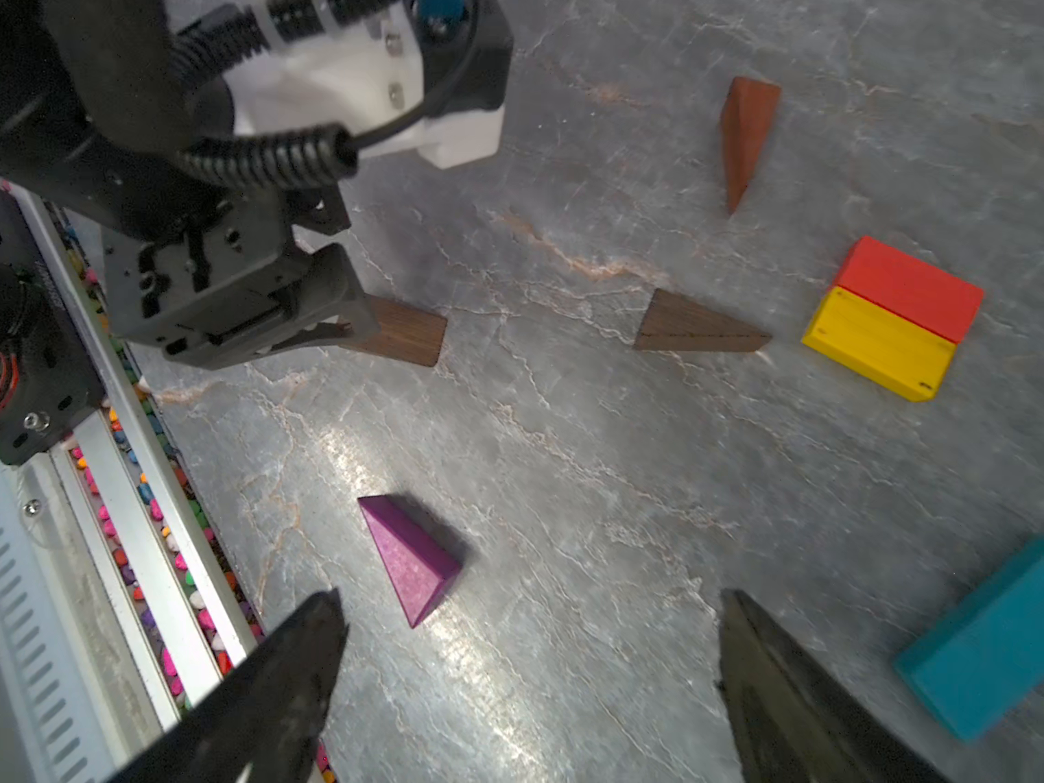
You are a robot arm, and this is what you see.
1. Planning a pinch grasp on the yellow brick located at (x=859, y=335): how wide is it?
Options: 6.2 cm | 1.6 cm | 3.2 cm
3.2 cm
